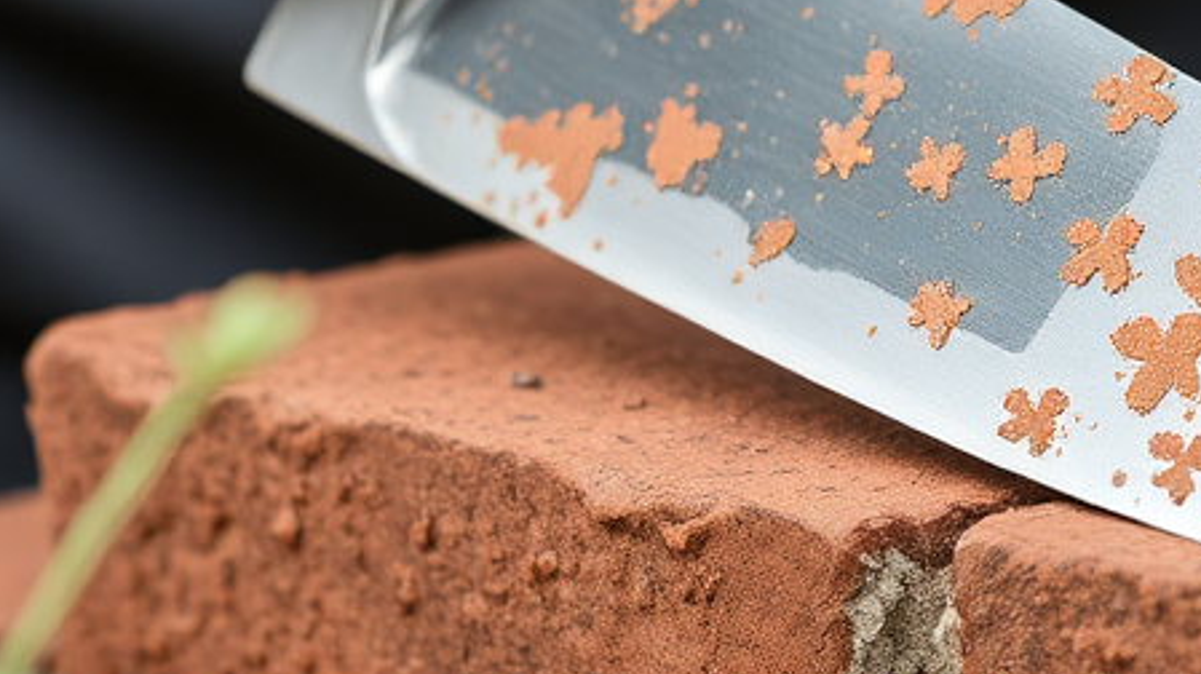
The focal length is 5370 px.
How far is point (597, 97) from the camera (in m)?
0.615
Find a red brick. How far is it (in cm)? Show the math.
Location: (496, 597)
Edge pixels: (57, 509), (1028, 496)
Apparent size = √((1028 − 57)² + (509 − 496)²) = 971 px
Actual size ≈ 10.9 cm
Depth = focal length × actual size / apparent size = 5370 × 10.9 / 971 = 60.3 cm
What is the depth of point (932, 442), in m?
0.593
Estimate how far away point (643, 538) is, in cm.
57.6
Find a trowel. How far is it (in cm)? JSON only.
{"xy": [889, 143], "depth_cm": 59.2}
